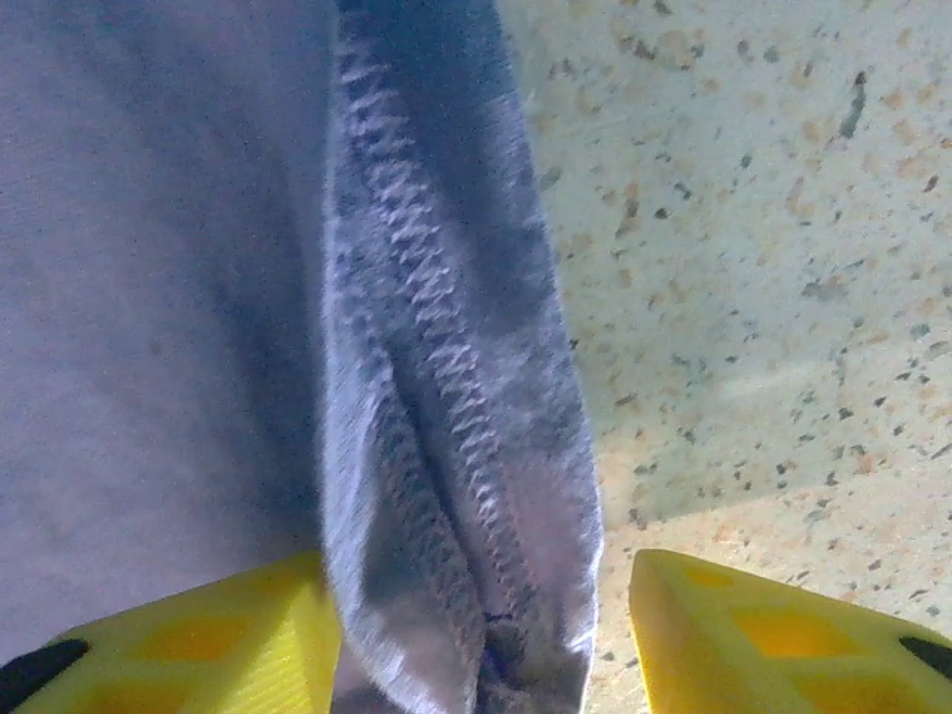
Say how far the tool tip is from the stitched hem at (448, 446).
2.3 cm
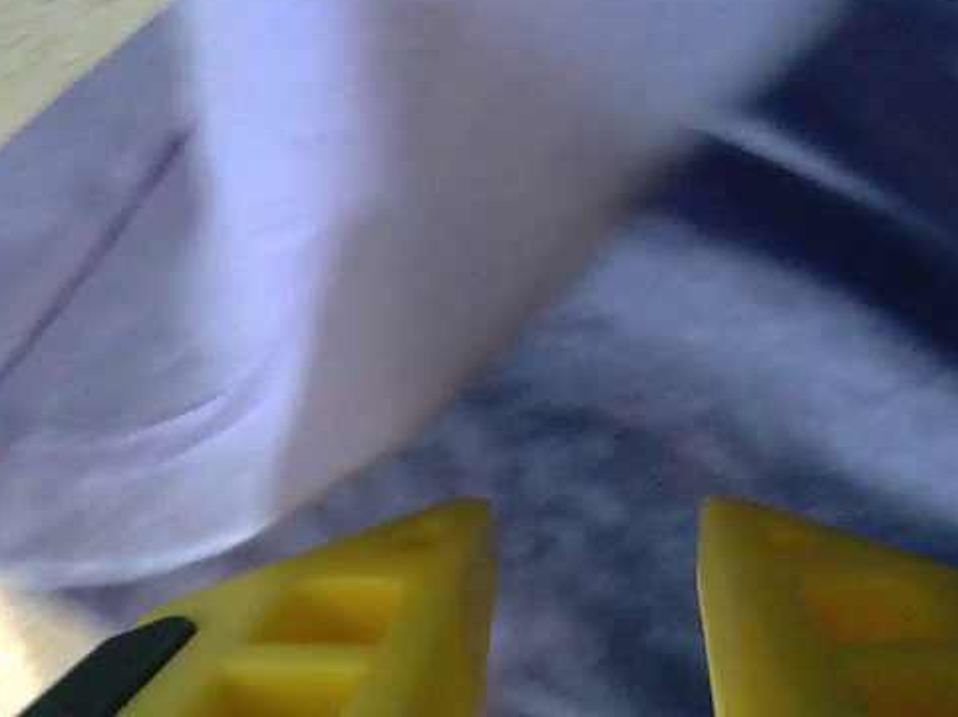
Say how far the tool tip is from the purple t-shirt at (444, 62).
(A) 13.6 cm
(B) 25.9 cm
(A)
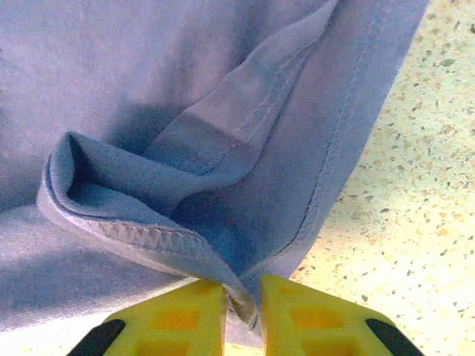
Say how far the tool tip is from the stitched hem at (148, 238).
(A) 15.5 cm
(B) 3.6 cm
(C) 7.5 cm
(B)
